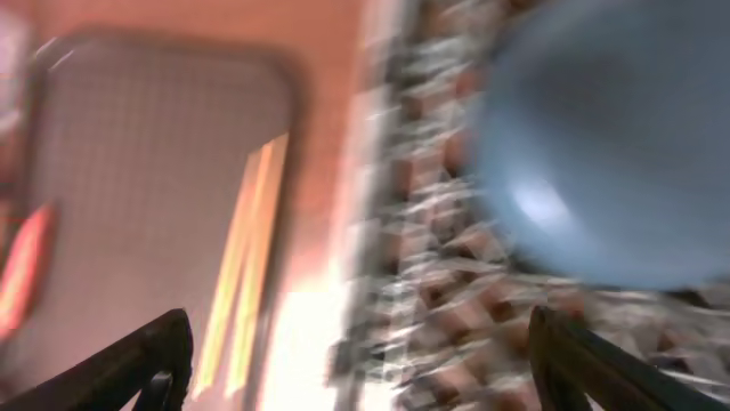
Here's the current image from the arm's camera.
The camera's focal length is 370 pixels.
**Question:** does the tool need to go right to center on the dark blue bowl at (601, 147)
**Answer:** Yep.

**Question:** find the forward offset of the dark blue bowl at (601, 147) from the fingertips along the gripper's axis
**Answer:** Approx. 133 millimetres.

